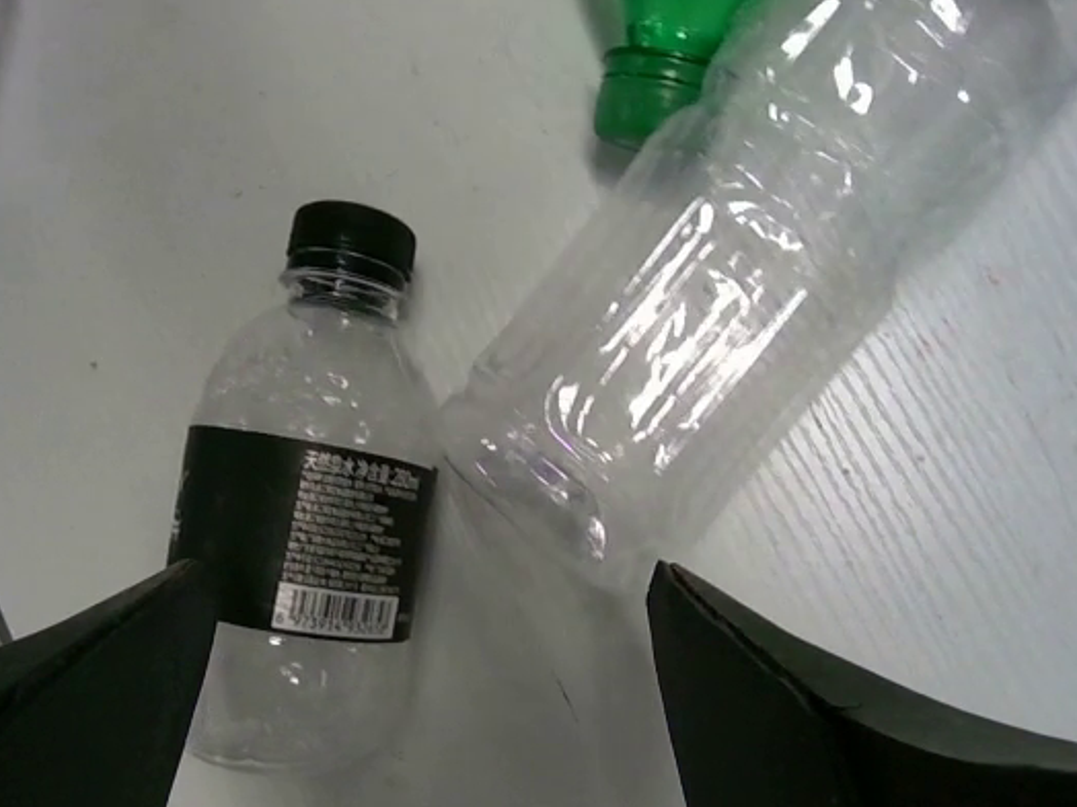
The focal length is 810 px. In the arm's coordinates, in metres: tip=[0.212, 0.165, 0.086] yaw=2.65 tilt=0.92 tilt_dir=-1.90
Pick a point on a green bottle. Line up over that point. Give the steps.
Green bottle: at (677, 27)
Spot straight below the gripper: (496, 556)
Error right in the image ≈ 0.046 m
Error up in the image ≈ 0.126 m
Image right, in the arm's axes = (cos(yaw), sin(yaw)) = (cos(2.65), sin(2.65)) = (-0.882, 0.472)
Image up, in the arm's axes = (-sin(yaw), cos(yaw)) = (-0.472, -0.882)
Move = error right × image right + error up × image up = 0.046 × (-0.882, 0.472) + 0.126 × (-0.472, -0.882) = (-0.100, -0.089) m
New position = tip + move = (0.212, 0.165) + (-0.100, -0.089) = (0.112, 0.076) m
Length of the move = √((-0.100)² + (-0.089)²) = 0.134 m
Already lined up (within 0.02 m)? 0.134 ≥ 0.02, so no
